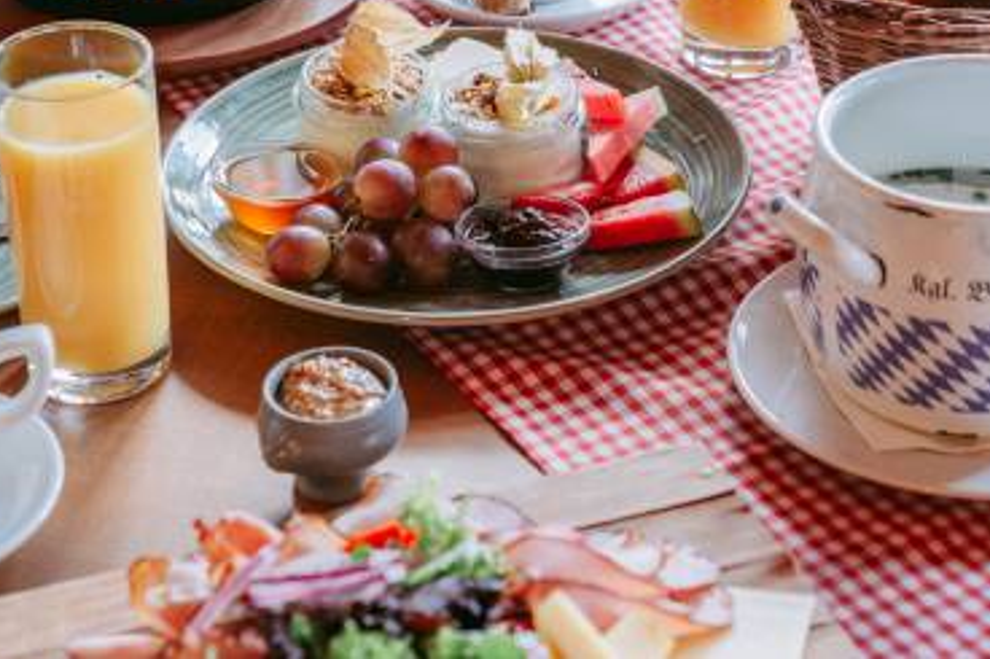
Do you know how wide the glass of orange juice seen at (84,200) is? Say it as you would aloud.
seven centimetres
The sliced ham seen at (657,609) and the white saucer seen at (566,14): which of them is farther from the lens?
the white saucer
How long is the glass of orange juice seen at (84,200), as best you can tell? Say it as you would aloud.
seventeen centimetres
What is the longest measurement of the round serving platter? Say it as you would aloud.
twenty-eight centimetres
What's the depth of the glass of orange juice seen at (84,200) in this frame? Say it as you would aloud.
one hundred eighteen centimetres
